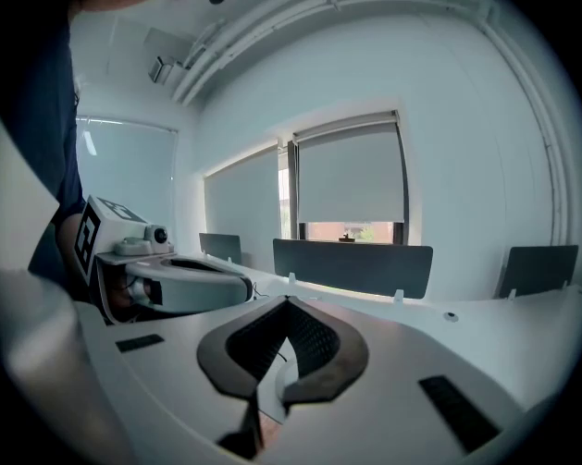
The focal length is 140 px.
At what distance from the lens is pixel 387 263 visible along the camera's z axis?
520 millimetres

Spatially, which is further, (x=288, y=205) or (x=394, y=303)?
(x=288, y=205)

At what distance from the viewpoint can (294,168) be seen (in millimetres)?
999

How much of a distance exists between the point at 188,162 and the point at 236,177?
882 millimetres

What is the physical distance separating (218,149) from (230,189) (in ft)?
1.420

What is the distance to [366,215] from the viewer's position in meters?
0.794

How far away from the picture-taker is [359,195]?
2.615 feet

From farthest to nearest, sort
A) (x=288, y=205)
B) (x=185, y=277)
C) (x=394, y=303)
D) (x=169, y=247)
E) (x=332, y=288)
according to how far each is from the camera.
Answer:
(x=288, y=205), (x=332, y=288), (x=394, y=303), (x=169, y=247), (x=185, y=277)

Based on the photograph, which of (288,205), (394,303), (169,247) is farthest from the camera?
(288,205)

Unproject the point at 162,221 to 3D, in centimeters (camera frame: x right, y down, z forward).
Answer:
(-151.7, -12.5, 130.8)

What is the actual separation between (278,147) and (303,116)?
32.2cm

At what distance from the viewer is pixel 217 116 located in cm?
116.9

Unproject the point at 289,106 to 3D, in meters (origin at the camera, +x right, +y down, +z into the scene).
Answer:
(-0.013, -0.853, 0.756)

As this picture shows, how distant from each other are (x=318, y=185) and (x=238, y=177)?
2.669 feet

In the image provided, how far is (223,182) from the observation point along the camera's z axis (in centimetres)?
140.6

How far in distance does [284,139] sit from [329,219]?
0.732 m

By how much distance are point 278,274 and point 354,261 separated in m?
0.471

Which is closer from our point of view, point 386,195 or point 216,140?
point 386,195

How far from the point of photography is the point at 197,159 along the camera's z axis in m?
1.431

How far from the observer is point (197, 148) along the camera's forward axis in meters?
1.422

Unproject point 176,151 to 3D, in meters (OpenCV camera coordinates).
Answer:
(-1.430, -1.009, 1.300)

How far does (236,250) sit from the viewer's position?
1.083 metres

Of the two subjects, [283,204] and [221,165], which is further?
[221,165]
